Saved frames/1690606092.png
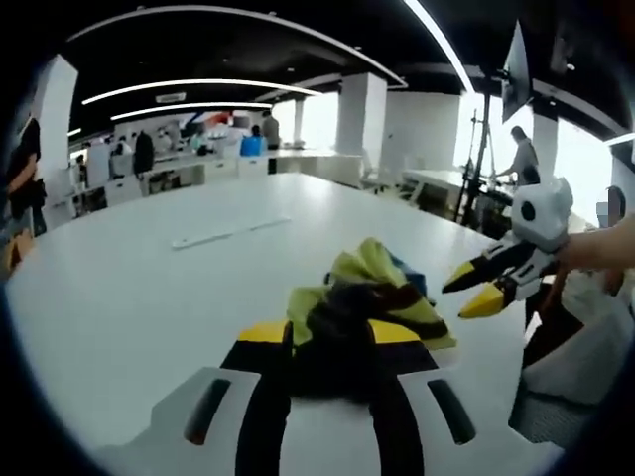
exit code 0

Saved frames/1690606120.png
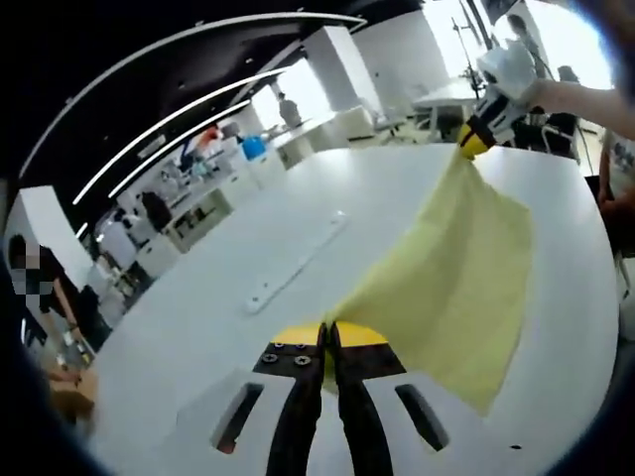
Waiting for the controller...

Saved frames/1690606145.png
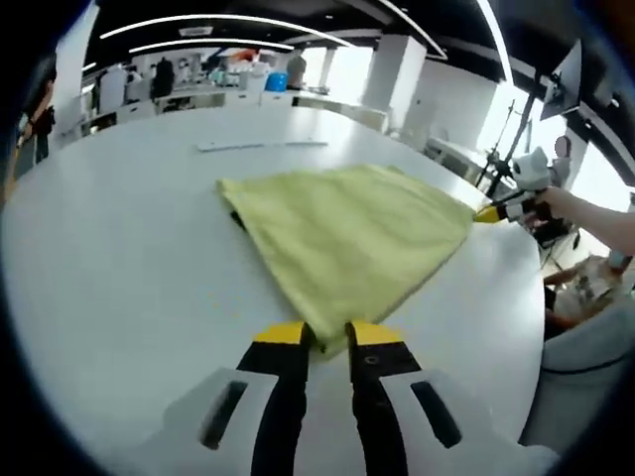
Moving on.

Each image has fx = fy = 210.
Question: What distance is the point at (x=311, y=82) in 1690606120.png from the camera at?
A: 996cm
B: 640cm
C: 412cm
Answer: C

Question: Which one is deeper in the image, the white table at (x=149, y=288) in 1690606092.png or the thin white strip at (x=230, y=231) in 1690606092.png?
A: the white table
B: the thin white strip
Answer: B

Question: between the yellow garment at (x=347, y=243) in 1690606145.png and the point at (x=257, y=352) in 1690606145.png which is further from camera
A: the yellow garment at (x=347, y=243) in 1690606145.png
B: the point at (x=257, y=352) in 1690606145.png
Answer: A

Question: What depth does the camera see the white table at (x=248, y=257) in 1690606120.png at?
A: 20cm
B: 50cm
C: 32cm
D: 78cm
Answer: B

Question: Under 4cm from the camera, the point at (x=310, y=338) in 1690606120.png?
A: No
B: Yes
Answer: A

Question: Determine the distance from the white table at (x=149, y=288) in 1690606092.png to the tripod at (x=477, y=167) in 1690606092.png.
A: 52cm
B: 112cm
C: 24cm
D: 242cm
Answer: B

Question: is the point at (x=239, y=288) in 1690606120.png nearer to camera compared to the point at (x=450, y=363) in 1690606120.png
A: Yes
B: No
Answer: B

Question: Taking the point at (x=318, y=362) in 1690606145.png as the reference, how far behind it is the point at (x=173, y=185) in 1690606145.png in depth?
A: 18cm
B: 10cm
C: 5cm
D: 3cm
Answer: B

